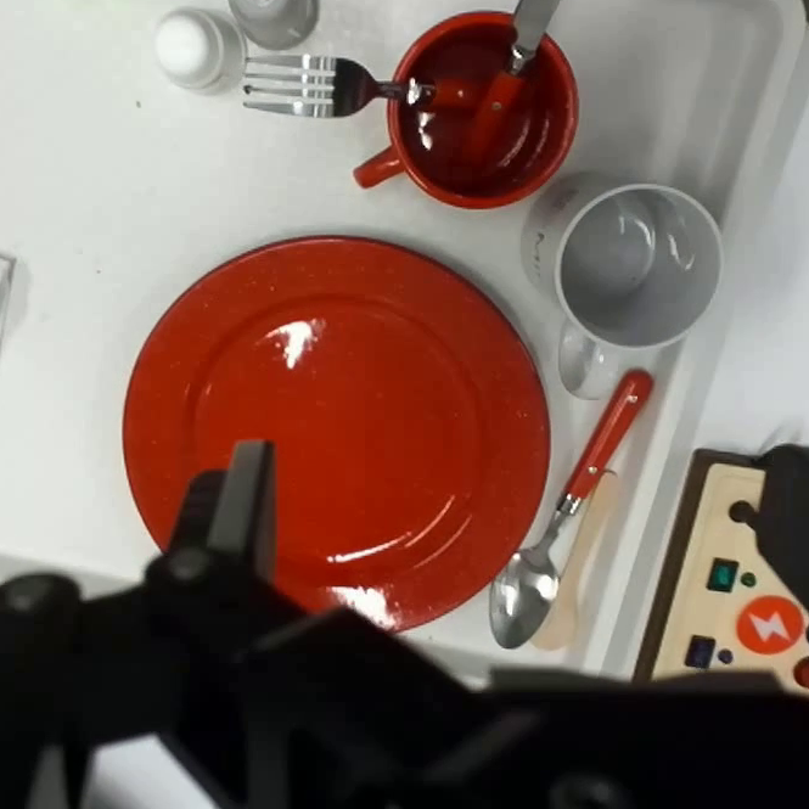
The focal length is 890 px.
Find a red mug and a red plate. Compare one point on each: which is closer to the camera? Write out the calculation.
Red mug: at (456, 56), depth ≈ 44.0 cm
Red plate: at (331, 350), depth ≈ 53.0 cm
Comparison: 44.0 < 53.0
Answer: red mug
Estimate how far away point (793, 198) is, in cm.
50.2
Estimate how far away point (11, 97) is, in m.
0.509
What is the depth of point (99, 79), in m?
0.504
